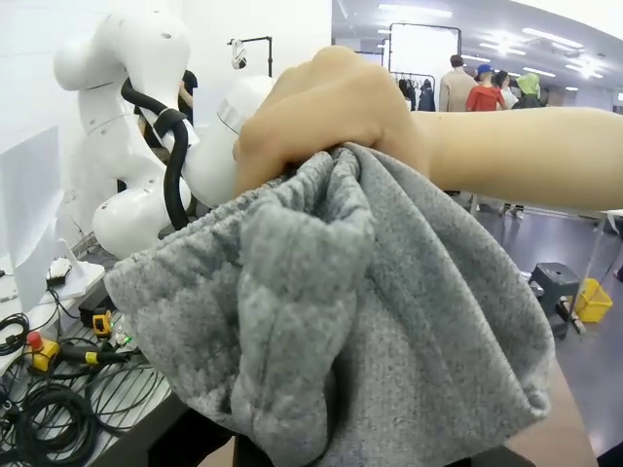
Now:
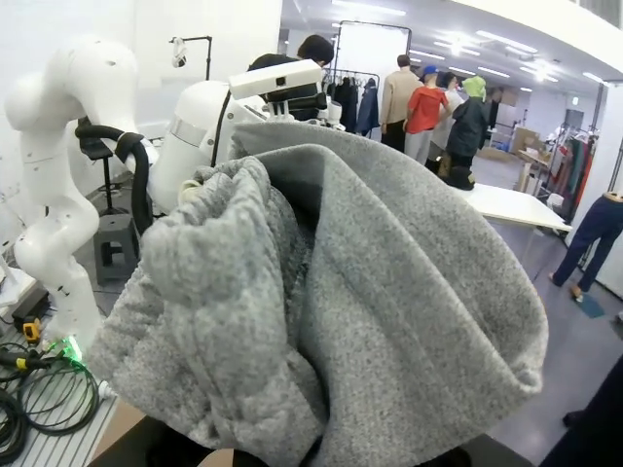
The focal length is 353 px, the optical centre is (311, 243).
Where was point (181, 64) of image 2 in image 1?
[242, 66]
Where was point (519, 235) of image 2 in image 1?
[582, 230]
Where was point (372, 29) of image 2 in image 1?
[422, 30]
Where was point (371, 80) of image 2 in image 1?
[426, 81]
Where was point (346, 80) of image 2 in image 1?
[402, 82]
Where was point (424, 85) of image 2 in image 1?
[480, 84]
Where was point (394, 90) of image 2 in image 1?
[450, 91]
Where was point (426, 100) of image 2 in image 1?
[484, 99]
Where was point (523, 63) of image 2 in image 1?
[568, 60]
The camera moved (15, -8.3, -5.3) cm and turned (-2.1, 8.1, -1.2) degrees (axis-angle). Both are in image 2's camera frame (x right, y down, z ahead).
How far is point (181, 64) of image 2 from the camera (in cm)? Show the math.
Match in image 1: (242, 66)
Lens distortion: too large to triangulate
Depth by eye ~ 220.8 cm
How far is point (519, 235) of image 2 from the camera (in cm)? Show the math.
Match in image 1: (582, 230)
Lens distortion: too large to triangulate
Depth by eye ~ 366.5 cm
